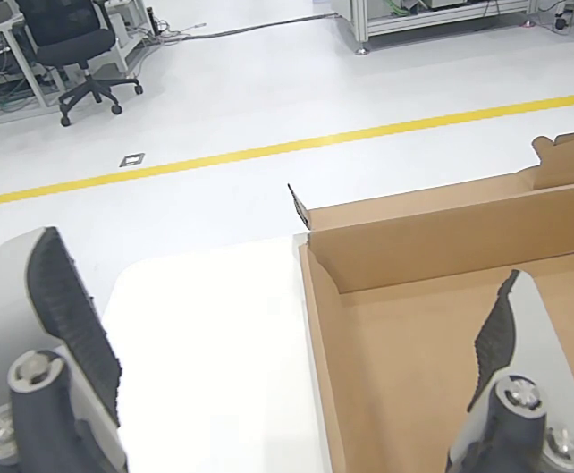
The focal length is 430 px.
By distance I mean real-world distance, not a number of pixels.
[INFO] d(the spot at pixel [502, 354], the spot at pixel [469, 348]): 26.4 cm
[INFO] Euclidean the spot at pixel [155, 348]–the spot at pixel [88, 35]: 305.8 cm
[INFO] the spot at pixel [532, 92] ↔ the spot at pixel [198, 470] distance: 243.1 cm
